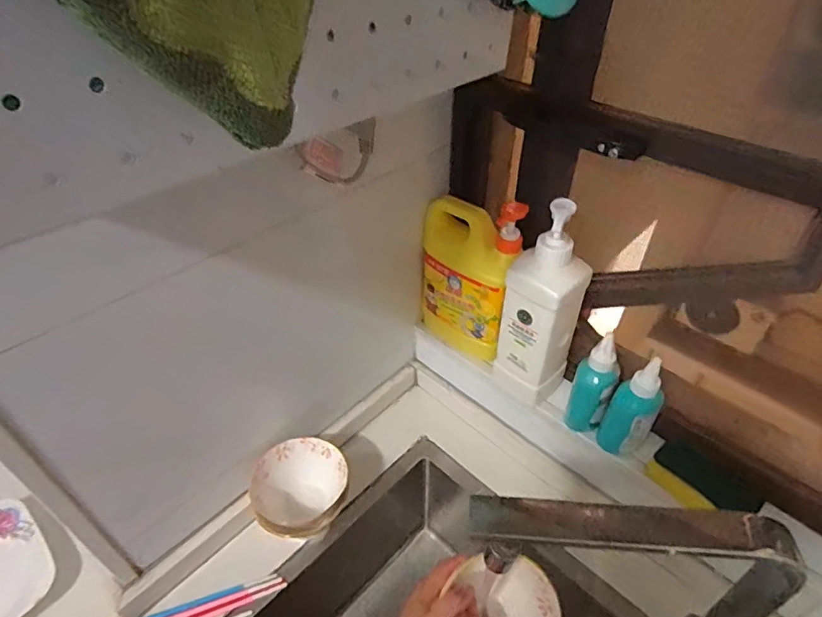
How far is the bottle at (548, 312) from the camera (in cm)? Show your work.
Edge pixels: (571, 199), (514, 394)
Physical size ≈ 26.0 cm
Size in pixels = sqrt((571 - 514)^2 + (394 - 199)^2) = 203 px
Focal length ≈ 490 px
Distance = focal length * physical size / size in pixels = 490 * 26.0 / 203 = 62.8 cm
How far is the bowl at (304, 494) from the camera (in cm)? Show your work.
Edge pixels: (299, 437), (300, 538)
Physical size ≈ 13.7 cm
Size in pixels = sqrt((300 - 299)^2 + (538 - 437)^2) = 101 px
Distance = focal length * physical size / size in pixels = 490 * 13.7 / 101 = 66.5 cm
